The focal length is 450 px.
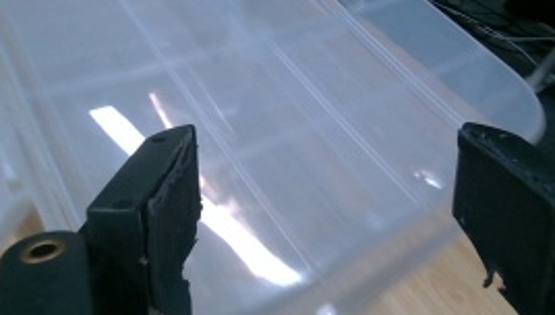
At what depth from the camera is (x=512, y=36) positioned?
1798 mm

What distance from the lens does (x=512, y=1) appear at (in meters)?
1.90

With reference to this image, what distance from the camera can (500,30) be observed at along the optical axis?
1.81 m

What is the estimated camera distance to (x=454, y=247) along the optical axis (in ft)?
1.15

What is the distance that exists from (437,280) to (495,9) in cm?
193.2

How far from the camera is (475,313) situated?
12.53 inches

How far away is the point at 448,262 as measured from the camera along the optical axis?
13.36 inches

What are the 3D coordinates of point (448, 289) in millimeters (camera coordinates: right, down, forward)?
(122, 94, 326)

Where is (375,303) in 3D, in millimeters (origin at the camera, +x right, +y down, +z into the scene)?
(66, 97, 307)

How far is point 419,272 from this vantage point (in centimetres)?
32.9

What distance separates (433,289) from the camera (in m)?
0.32

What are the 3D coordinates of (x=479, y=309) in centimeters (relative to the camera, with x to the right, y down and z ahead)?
(14.2, 10.7, 32.1)

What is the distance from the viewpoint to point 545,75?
5.037 feet
